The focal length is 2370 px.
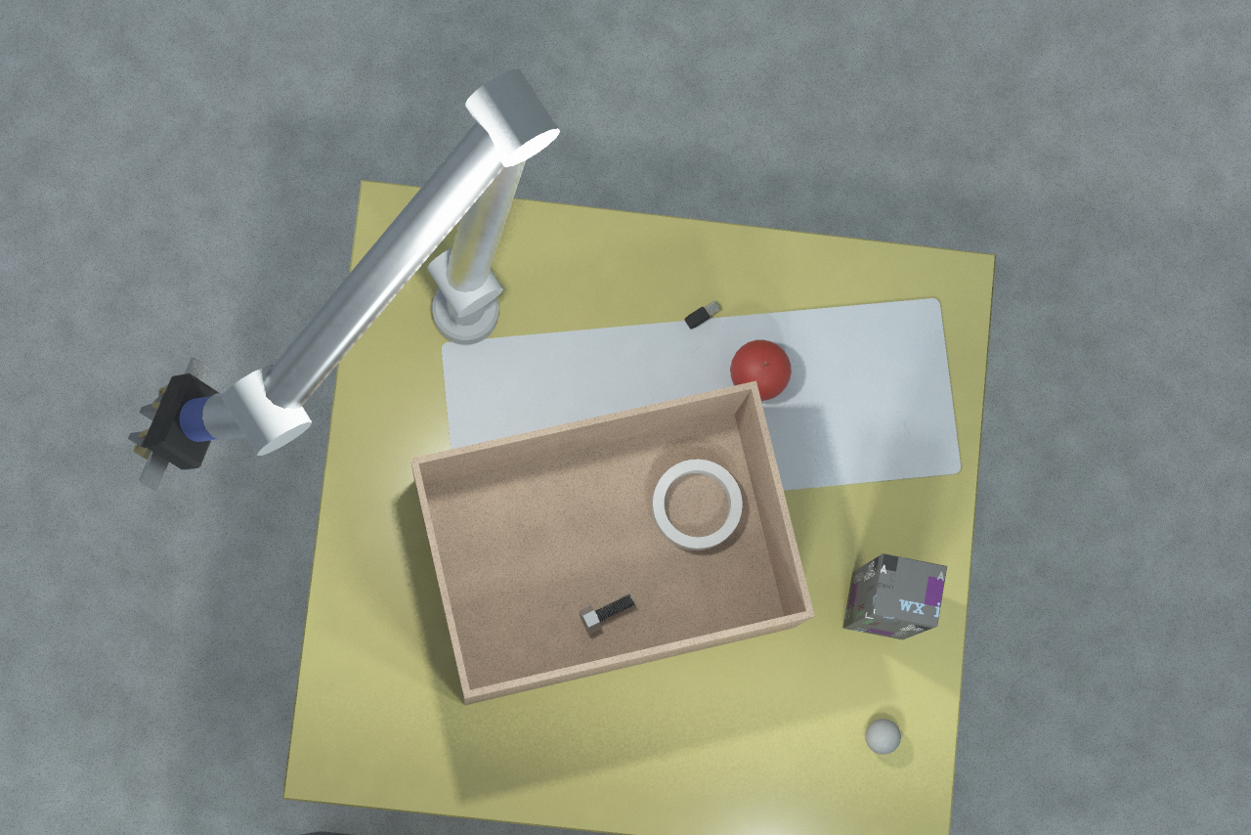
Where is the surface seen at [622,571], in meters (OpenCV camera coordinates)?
(-0.004, 0.174, 2.674)

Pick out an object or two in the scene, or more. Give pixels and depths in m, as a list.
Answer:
- bolt (604,613): 2.647 m
- plug (701,315): 2.717 m

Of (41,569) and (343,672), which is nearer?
(343,672)

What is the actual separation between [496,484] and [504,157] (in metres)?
0.726

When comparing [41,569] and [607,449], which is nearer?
[607,449]

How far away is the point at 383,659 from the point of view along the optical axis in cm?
264.6

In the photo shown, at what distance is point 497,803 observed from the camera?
262.8 cm

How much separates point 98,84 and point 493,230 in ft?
5.230

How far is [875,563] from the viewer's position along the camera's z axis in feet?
8.312

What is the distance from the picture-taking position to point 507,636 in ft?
8.706

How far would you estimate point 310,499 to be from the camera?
360.2cm

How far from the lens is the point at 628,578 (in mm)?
2673

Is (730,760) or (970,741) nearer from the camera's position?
(730,760)

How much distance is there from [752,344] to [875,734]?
0.457 meters

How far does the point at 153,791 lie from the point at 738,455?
126.9 centimetres

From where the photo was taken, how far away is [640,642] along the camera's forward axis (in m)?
2.662

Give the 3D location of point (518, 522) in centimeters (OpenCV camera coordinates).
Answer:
(-12.1, 11.9, 267.5)

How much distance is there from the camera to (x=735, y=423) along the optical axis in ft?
8.889
